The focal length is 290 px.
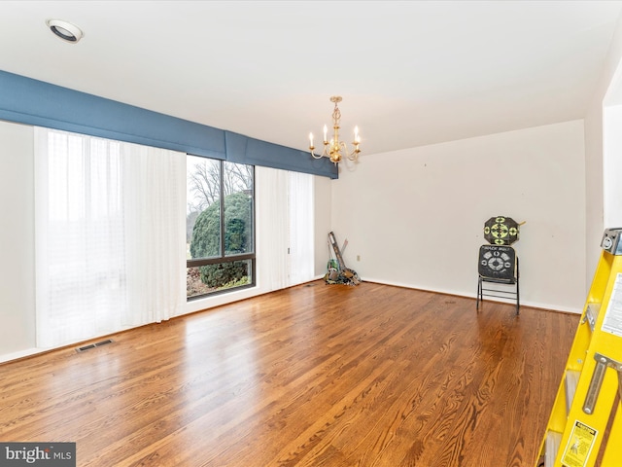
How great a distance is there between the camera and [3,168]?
2.61 meters

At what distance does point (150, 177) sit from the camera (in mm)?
3494

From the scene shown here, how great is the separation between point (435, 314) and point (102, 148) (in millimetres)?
4442

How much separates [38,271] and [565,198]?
6.13 meters

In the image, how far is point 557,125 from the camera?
13.0ft

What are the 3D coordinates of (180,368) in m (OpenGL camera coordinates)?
(-1.14, -1.17, -2.57)

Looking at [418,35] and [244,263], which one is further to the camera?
[244,263]

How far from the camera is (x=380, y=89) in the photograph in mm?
2865

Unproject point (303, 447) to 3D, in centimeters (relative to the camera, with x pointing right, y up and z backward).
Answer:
(-4, -122, -168)

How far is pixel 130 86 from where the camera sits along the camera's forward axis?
9.12 feet

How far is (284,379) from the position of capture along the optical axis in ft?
7.82

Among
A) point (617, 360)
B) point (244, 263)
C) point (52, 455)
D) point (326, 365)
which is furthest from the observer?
point (244, 263)

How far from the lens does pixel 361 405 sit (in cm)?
206

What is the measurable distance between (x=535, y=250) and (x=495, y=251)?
0.57 m

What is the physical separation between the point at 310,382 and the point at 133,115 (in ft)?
10.9

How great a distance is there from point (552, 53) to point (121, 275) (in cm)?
451

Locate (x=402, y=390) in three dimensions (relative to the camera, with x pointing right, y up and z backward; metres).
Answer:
(0.70, -1.19, -2.24)

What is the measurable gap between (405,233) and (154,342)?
4.26m

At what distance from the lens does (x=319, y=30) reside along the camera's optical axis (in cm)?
197

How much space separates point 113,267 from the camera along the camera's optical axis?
127 inches

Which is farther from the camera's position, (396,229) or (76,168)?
(396,229)

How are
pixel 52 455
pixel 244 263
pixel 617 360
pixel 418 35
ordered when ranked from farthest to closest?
pixel 244 263
pixel 418 35
pixel 52 455
pixel 617 360

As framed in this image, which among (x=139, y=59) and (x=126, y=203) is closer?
(x=139, y=59)
